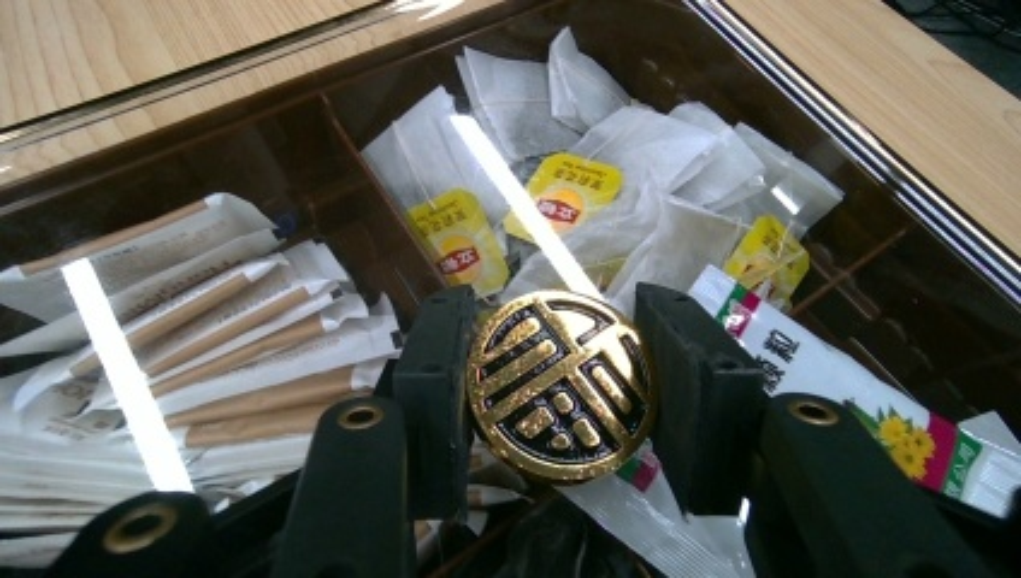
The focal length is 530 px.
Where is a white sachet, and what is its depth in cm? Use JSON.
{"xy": [133, 254], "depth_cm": 13.4}
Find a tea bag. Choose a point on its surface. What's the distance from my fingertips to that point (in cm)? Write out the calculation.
Where the fingertips would meet: at (551, 319), depth ≈ 11.2 cm
Tea bag: at (586, 92), depth ≈ 18.0 cm
Ahead = object depth - fingertip depth = 18.0 - 11.2 = 6.8 cm
Right of the fingertips ≈ 1.8 cm
Down from the fingertips ≈ -7.4 cm
Straight-line distance = √(ahead² + right² + down²) = √(6.8² + 1.8² + (-7.4)²) = 10.2 cm
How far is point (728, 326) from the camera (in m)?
0.12
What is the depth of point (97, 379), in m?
0.13
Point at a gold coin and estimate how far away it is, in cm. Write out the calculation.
Pixel: (562, 396)
Opposite edges: (561, 292), (561, 480)
Span in the image = 480 - 292 = 188 px
True span ≈ 3.2 cm
Distance from the camera = focal length · true span / span in the image = 530 · 3.2 / 188 = 9.0 cm
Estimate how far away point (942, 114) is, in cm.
25.1
